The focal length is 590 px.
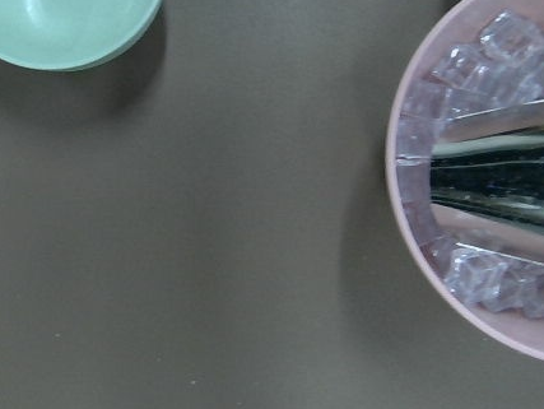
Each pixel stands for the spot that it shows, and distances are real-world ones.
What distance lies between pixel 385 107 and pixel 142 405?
245 millimetres

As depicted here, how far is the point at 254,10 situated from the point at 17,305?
0.805 ft

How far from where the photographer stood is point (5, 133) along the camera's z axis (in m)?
0.376

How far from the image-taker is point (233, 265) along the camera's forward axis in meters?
0.376

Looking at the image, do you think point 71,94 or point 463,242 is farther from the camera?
point 71,94

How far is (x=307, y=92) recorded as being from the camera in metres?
0.381

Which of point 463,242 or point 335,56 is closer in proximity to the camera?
point 463,242

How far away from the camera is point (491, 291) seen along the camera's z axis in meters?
0.353

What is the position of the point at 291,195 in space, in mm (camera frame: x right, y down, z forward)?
(12, -6, 379)

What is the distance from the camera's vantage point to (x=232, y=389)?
1.222 feet

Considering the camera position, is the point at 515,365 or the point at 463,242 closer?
the point at 463,242

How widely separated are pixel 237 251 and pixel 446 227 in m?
0.127

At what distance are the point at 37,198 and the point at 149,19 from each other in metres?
0.136

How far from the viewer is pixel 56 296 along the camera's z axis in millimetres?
373

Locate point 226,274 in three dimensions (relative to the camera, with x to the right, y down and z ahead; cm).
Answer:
(-2.9, 4.5, 37.5)

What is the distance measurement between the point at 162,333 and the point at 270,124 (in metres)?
0.150

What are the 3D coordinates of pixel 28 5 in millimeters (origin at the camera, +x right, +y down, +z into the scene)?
(-158, -129, 371)

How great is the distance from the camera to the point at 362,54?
383 millimetres

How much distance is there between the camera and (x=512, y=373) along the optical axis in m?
0.376

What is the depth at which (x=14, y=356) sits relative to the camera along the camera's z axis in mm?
371

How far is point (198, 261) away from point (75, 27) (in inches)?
6.76
